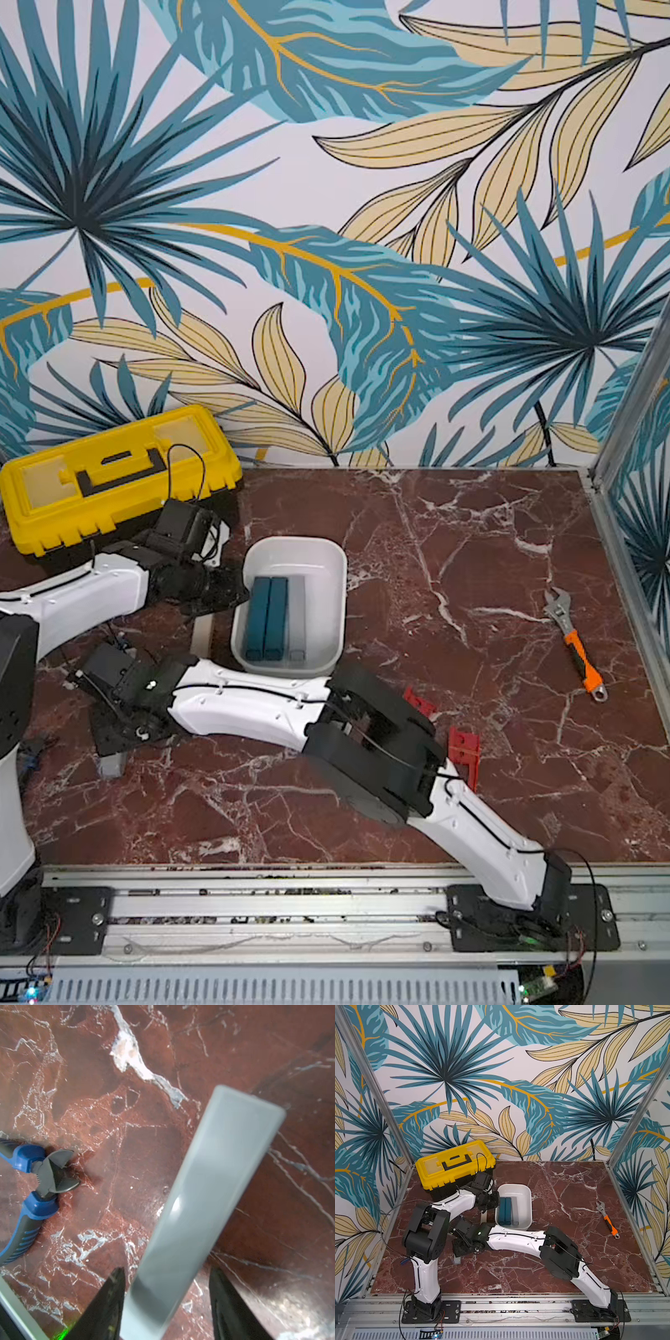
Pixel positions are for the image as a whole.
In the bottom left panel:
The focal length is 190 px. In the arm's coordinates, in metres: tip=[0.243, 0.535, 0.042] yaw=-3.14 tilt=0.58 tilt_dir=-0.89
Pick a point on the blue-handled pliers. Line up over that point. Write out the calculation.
Blue-handled pliers: at (47, 1179)
Spot straight below the gripper: (166, 1277)
Gap right in the image ≈ -0.102 m
Gap up in the image ≈ 0.042 m
Image right, in the arm's axes = (cos(yaw), sin(yaw)) = (cos(-3.14), sin(-3.14)) = (-1.000, -0.002)
Image up, in the arm's axes = (-sin(yaw), cos(yaw)) = (0.002, -1.000)
Move = gap right · image right + gap up · image up = -0.102 · (-1.000, -0.002) + 0.042 · (0.002, -1.000) = (0.102, -0.042) m
Target = tip + move = (0.243, 0.535) + (0.102, -0.042) = (0.345, 0.493) m
Length of the move = √(0.102² + (-0.042)²) = 0.110 m
Already lined up (within 0.02 m)? 0.110 ≥ 0.02, so no
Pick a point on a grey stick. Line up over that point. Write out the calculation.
Grey stick: at (220, 1167)
Spot straight below the gripper: (166, 1277)
Gap right in the image ≈ 0.027 m
Gap up in the image ≈ 0.052 m
Image right, in the arm's axes = (cos(yaw), sin(yaw)) = (cos(-3.14), sin(-3.14)) = (-1.000, -0.002)
Image up, in the arm's axes = (-sin(yaw), cos(yaw)) = (0.002, -1.000)
Move = gap right · image right + gap up · image up = 0.027 · (-1.000, -0.002) + 0.052 · (0.002, -1.000) = (-0.027, -0.052) m
Target = tip + move = (0.243, 0.535) + (-0.027, -0.052) = (0.216, 0.483) m
Length of the move = √((-0.027)² + (-0.052)²) = 0.059 m
Already lined up (within 0.02 m)? 0.059 ≥ 0.02, so no
